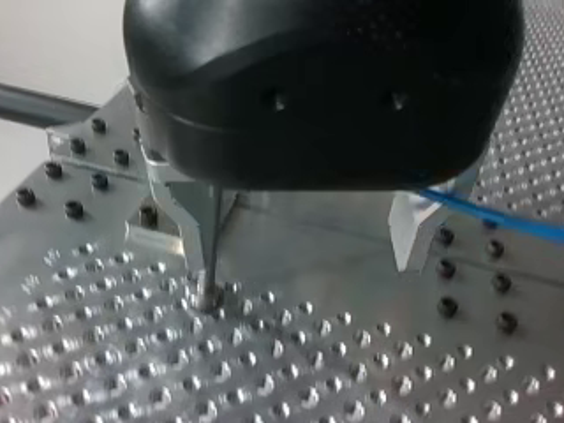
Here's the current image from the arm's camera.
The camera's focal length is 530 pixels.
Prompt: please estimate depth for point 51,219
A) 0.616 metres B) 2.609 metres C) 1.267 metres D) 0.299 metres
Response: D

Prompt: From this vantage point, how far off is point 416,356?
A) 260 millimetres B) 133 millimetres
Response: A

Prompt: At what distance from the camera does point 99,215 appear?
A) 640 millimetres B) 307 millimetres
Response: B

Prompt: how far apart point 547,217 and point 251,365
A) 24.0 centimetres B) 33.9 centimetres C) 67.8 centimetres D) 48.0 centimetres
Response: A

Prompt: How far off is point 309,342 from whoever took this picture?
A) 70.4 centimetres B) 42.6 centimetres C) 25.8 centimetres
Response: C

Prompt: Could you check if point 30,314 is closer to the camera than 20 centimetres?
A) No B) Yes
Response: A

